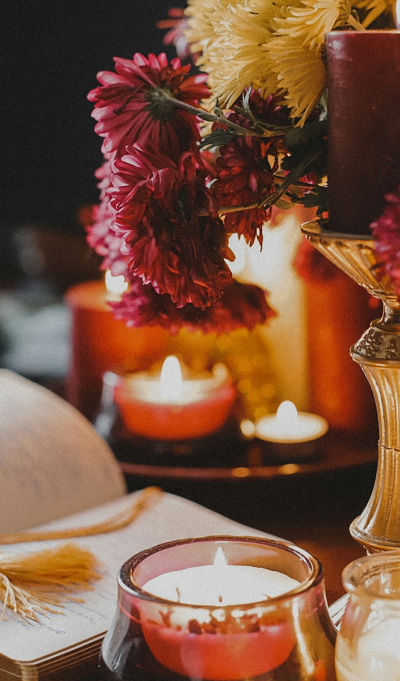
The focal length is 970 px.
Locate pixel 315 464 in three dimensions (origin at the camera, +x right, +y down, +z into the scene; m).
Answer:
(0.09, 0.10, 0.75)

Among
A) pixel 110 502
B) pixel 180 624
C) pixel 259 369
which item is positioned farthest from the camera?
pixel 259 369

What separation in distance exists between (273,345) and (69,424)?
0.66 feet

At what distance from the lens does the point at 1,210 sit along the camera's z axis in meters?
2.20

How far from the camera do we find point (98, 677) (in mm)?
530

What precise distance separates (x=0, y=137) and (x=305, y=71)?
166cm

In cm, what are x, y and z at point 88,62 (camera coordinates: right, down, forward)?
(-22, -54, 185)

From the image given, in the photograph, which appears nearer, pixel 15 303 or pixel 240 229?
pixel 240 229

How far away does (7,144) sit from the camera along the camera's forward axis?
2.06m

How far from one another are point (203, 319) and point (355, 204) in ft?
0.46

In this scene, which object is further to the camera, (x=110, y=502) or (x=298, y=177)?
(x=110, y=502)

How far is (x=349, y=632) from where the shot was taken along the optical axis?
43 cm

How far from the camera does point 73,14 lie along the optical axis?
174 centimetres

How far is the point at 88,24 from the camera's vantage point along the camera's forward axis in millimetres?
1755

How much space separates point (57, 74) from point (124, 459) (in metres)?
1.29

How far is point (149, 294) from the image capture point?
0.55 m

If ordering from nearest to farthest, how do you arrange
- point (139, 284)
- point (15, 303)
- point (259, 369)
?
point (139, 284)
point (259, 369)
point (15, 303)

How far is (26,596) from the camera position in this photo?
576 mm

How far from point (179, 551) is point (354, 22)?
0.29 meters

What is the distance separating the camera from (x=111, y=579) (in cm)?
61

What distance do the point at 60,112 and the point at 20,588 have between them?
4.92 feet

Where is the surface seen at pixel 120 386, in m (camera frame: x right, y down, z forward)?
(-0.06, 0.04, 0.78)

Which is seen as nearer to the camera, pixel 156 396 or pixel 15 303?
pixel 156 396
